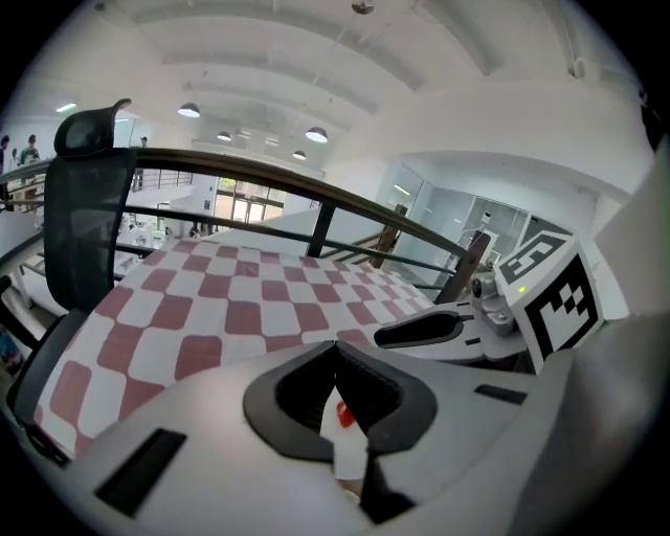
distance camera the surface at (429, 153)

2.039 metres

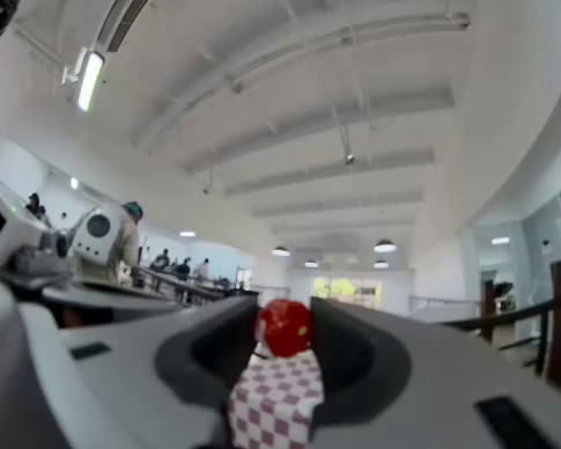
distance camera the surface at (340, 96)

2.145 metres

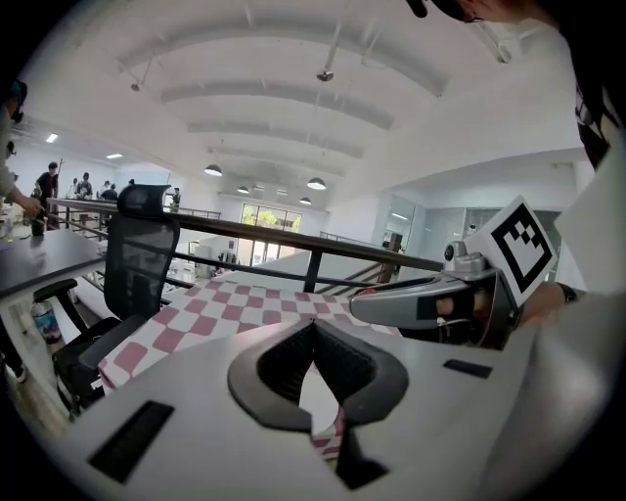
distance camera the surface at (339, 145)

3.956 metres

